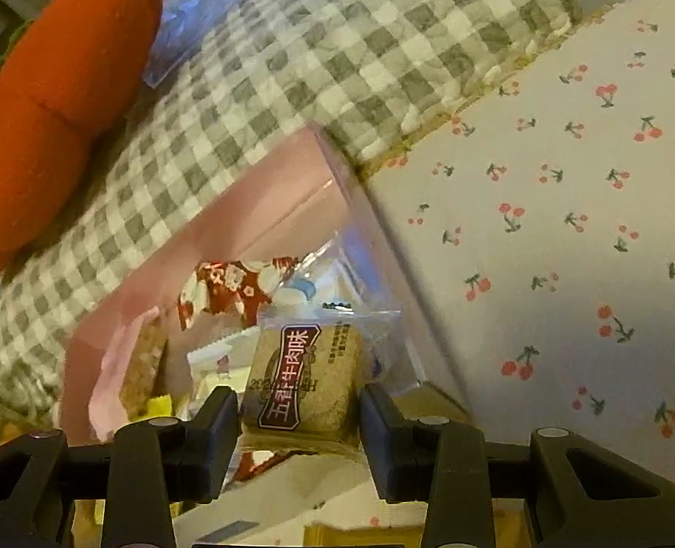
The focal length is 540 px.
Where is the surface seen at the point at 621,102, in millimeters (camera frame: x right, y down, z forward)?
(145, -86, 241)

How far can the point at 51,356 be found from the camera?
0.414 metres

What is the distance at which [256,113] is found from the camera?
341 millimetres

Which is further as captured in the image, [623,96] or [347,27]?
[347,27]

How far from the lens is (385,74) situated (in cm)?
31.5

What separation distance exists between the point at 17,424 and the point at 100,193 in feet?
0.696

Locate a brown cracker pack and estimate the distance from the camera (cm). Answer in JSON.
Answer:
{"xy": [304, 381], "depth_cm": 13.6}

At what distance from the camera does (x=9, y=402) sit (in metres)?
0.427

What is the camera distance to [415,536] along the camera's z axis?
0.191m

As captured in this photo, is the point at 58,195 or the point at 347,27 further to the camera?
the point at 58,195

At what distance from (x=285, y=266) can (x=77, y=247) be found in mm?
192

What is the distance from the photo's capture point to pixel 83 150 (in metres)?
0.403

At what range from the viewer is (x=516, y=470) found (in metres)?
0.086

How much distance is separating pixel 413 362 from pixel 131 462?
0.126m

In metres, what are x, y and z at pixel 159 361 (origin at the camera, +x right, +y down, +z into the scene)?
(-0.124, 0.062, 0.364)

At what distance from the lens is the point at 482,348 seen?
0.745ft

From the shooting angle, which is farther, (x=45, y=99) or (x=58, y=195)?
(x=58, y=195)

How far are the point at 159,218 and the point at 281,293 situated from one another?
13.0 cm
